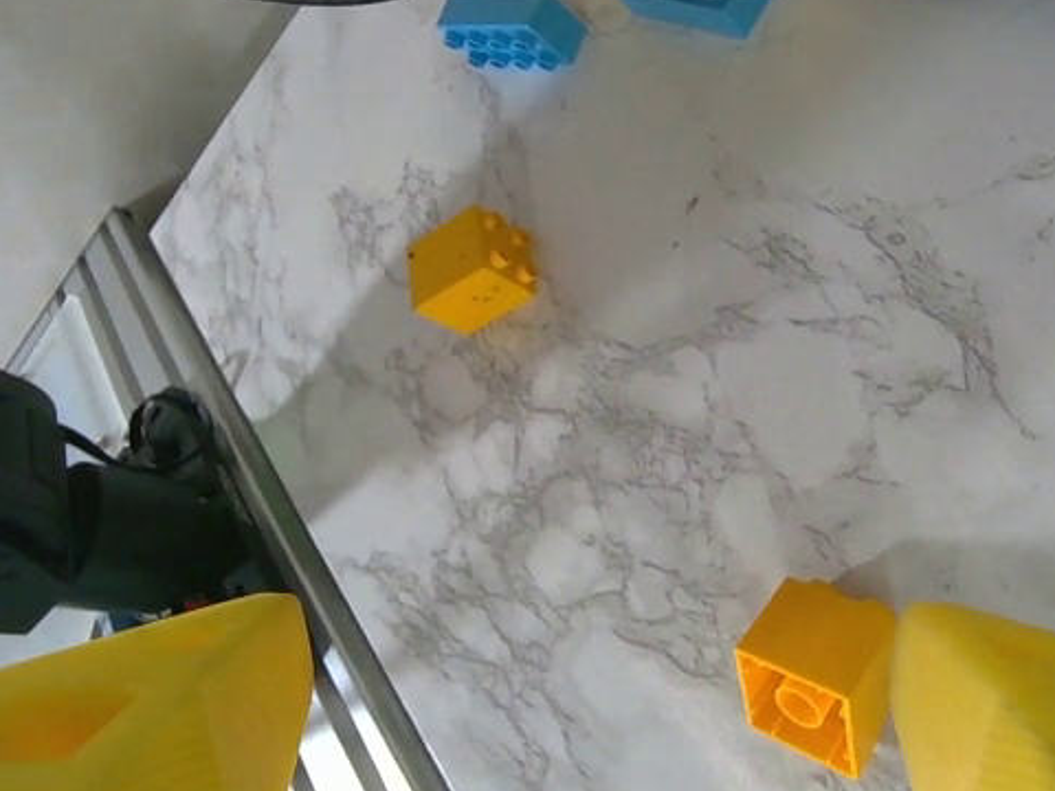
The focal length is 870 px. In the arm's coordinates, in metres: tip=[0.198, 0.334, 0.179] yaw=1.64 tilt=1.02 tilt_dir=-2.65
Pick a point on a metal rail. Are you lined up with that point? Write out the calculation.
Metal rail: pixel (284, 519)
Going straight down, the gripper lands at: (975, 698)
Error right in the image ≈ -0.287 m
Error up in the image ≈ 0.080 m
Image right, in the arm's axes = (cos(yaw), sin(yaw)) = (cos(1.64), sin(1.64)) = (-0.069, 0.998)
Image up, in the arm's axes = (-sin(yaw), cos(yaw)) = (-0.998, -0.069)
Move = error right × image right + error up × image up = -0.287 × (-0.069, 0.998) + 0.080 × (-0.998, -0.069) = (-0.060, -0.292) m
Target = tip + move = (0.198, 0.334) + (-0.060, -0.292) = (0.138, 0.042) m
Distance to move = √((-0.060)² + (-0.292)²) = 0.298 m
Lined up (within 0.02 m)? 0.298 ≥ 0.02, so no
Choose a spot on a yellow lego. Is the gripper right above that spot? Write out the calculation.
Yellow lego: pixel (816, 673)
Going straight down, the gripper lands at: (975, 698)
Error right in the image ≈ -0.029 m
Error up in the image ≈ 0.005 m
Image right, in the arm's axes = (cos(yaw), sin(yaw)) = (cos(1.64), sin(1.64)) = (-0.069, 0.998)
Image up, in the arm's axes = (-sin(yaw), cos(yaw)) = (-0.998, -0.069)
Move = error right × image right + error up × image up = -0.029 × (-0.069, 0.998) + 0.005 × (-0.998, -0.069) = (-0.003, -0.029) m
Target = tip + move = (0.198, 0.334) + (-0.003, -0.029) = (0.195, 0.305) m
Distance to move = √((-0.003)² + (-0.029)²) = 0.029 m
Lined up (within 0.02 m)? 0.029 ≥ 0.02, so no
